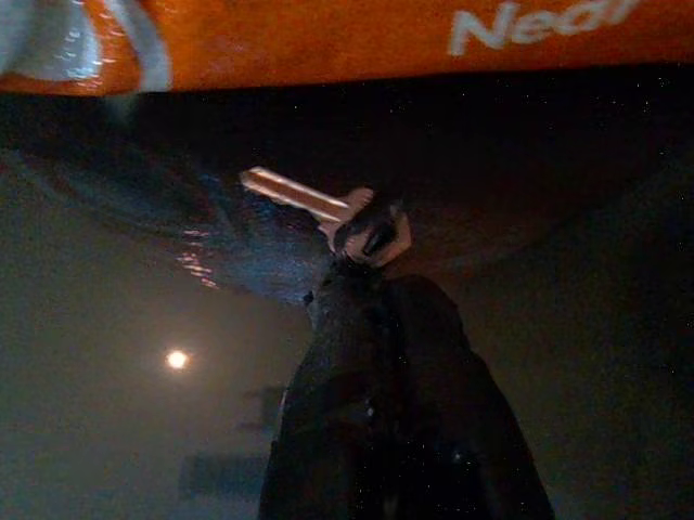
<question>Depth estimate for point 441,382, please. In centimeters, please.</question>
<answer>6.2 cm</answer>
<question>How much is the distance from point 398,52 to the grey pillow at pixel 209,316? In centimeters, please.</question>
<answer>not found</answer>
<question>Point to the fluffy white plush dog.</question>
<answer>not in this picture</answer>
